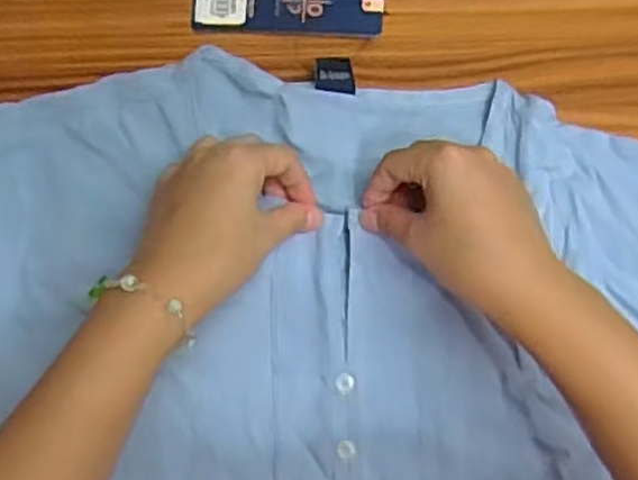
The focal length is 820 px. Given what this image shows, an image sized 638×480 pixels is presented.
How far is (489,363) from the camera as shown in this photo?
0.46 m

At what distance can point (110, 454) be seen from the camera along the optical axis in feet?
1.15

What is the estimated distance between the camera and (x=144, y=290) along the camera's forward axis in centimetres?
37.5

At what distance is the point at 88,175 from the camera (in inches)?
19.07

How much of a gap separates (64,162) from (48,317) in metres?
0.09

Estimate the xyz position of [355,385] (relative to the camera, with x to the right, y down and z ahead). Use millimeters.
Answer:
(20, 81, 458)

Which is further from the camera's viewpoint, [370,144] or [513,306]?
[370,144]

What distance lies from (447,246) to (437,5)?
19.6 centimetres

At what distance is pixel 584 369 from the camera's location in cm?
36.3

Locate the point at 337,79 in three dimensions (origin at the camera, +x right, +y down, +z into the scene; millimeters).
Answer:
(11, -98, 499)

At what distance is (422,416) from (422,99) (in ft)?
0.63

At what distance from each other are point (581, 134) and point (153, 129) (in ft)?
0.85

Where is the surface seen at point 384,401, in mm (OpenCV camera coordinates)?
(37, 90, 457)

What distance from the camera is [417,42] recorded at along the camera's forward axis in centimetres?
51.4

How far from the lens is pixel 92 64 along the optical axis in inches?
24.43

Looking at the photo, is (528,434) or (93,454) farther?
(528,434)

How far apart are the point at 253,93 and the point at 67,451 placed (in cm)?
24.8

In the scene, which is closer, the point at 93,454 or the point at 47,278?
the point at 93,454

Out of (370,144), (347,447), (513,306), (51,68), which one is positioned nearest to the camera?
(513,306)

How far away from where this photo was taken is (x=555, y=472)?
1.491ft

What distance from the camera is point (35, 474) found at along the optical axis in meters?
0.32

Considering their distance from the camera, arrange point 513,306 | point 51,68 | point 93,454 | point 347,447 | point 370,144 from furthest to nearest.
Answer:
1. point 51,68
2. point 370,144
3. point 347,447
4. point 513,306
5. point 93,454

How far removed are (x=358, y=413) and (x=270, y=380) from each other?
53 millimetres
